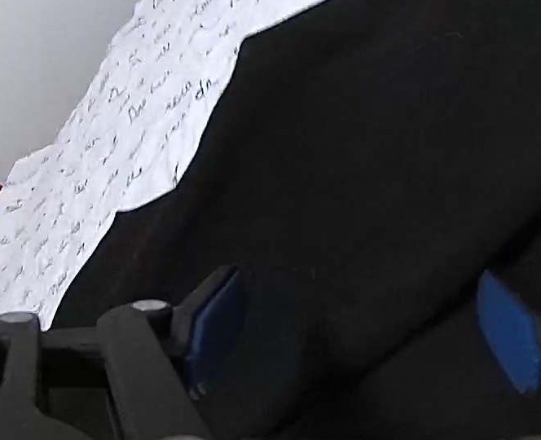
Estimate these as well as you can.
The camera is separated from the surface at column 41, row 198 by eighty-three centimetres.
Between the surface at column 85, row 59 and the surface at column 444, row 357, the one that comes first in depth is the surface at column 444, row 357.
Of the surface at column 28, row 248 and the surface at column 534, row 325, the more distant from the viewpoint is the surface at column 28, row 248.
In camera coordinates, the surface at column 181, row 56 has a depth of fifty-three centimetres.
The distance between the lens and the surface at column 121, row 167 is fifty-four centimetres.
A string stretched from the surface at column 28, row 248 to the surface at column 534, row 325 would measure seventy-five centimetres.
